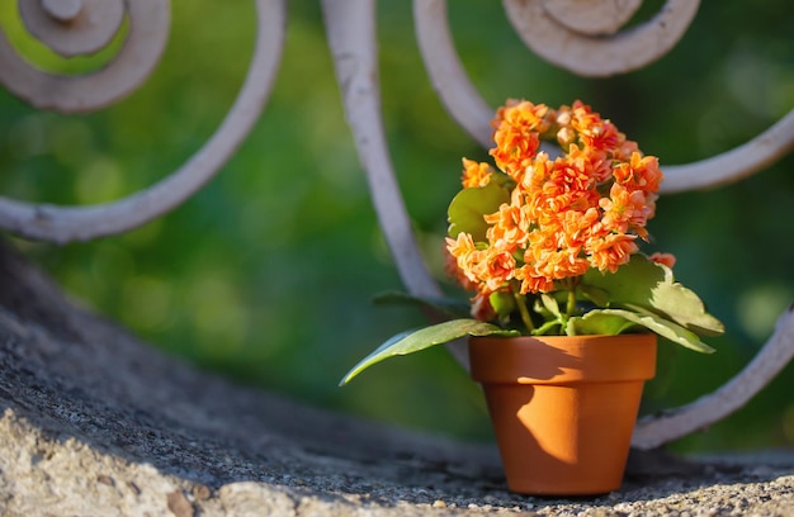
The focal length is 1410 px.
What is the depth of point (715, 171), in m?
0.793
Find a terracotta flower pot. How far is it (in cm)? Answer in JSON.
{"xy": [563, 407], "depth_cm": 72.1}
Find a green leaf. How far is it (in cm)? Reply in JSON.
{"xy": [425, 341], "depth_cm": 69.7}
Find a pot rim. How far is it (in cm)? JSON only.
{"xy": [562, 359], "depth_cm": 71.5}
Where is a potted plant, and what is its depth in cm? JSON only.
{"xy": [558, 294], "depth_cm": 75.3}
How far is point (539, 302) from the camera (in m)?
0.747
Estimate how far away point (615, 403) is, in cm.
72.9
